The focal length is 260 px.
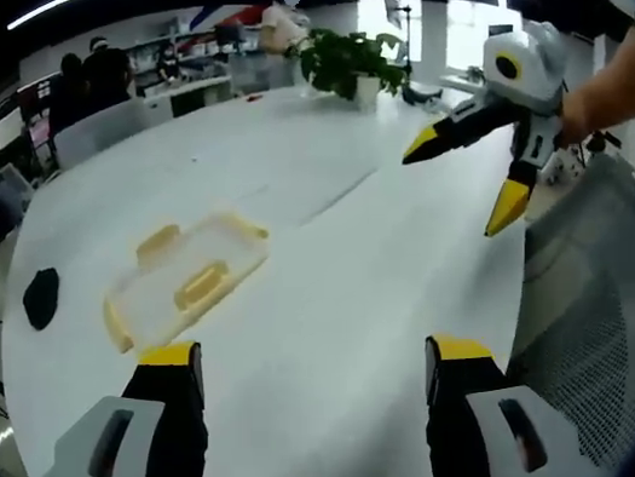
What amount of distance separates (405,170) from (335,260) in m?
0.248

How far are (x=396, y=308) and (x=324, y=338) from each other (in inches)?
2.68

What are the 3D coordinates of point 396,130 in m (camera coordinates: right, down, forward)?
(0.201, -0.273, 0.590)

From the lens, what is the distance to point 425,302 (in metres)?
0.215

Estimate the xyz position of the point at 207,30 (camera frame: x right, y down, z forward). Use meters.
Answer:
(-1.994, -3.716, 3.177)

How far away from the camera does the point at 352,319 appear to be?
208 mm

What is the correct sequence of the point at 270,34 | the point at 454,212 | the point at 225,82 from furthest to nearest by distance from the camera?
the point at 225,82 > the point at 270,34 > the point at 454,212

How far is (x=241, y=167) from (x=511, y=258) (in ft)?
1.453

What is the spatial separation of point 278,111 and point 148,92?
3495 mm

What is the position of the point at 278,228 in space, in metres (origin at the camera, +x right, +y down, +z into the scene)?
(-0.046, -0.012, 0.301)

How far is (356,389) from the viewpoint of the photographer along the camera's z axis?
0.161m

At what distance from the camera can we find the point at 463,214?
1.027 ft

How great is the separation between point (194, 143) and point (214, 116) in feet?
0.989

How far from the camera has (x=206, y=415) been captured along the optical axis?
0.141 m

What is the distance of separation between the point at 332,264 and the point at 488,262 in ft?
0.589

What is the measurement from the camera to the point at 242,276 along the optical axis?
0.242 m

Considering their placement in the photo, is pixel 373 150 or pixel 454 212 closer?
pixel 454 212

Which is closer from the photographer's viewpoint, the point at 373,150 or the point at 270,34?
the point at 373,150

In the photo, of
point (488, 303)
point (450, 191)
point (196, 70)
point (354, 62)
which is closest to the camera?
point (488, 303)

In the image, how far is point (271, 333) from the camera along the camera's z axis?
198 millimetres

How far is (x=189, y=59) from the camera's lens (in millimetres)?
3253

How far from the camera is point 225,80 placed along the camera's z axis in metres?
2.597

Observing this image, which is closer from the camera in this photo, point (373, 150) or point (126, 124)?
point (373, 150)
